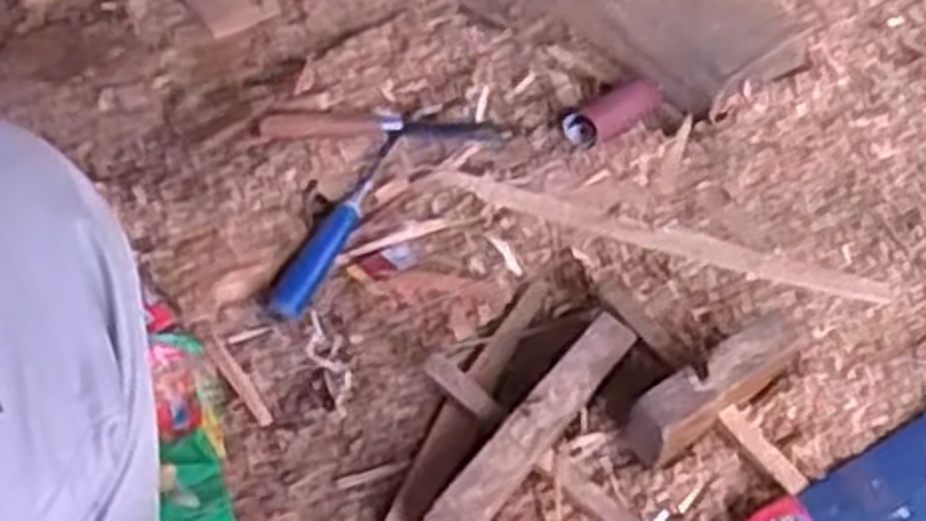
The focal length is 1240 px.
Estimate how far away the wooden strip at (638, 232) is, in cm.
94.5
